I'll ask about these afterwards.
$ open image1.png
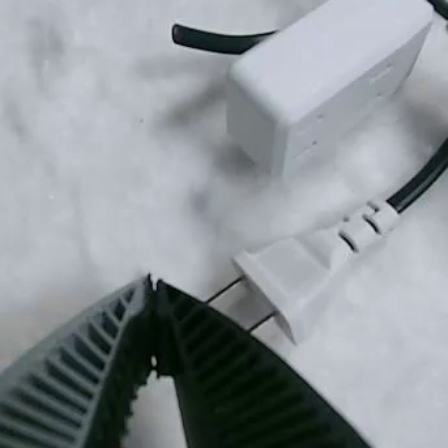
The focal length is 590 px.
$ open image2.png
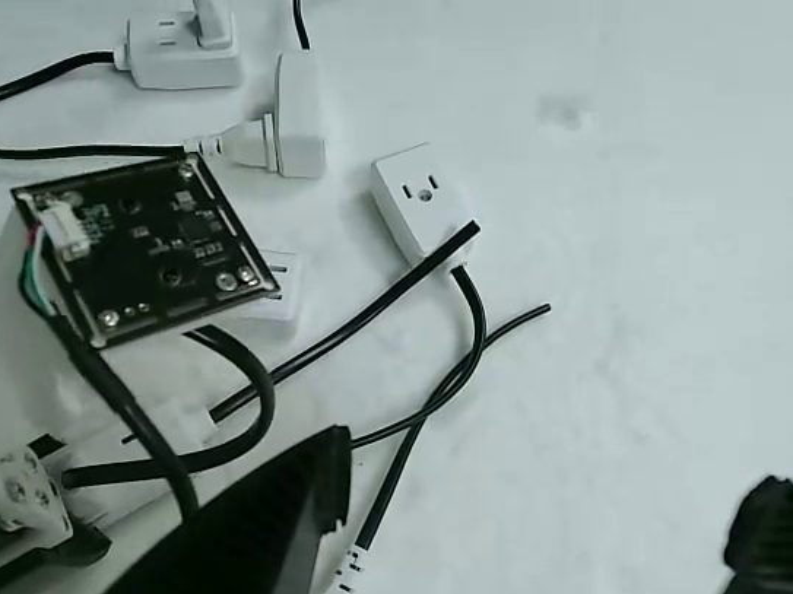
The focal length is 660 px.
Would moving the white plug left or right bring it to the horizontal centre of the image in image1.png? left
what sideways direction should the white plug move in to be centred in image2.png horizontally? right
